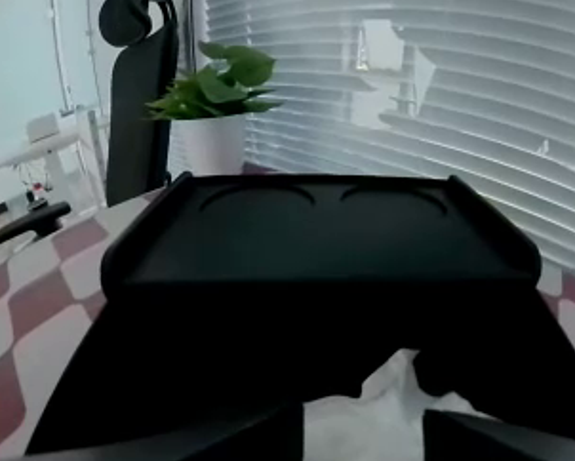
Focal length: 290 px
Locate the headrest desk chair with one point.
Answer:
column 130, row 111
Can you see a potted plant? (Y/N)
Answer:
Y
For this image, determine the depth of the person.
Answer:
no person visible
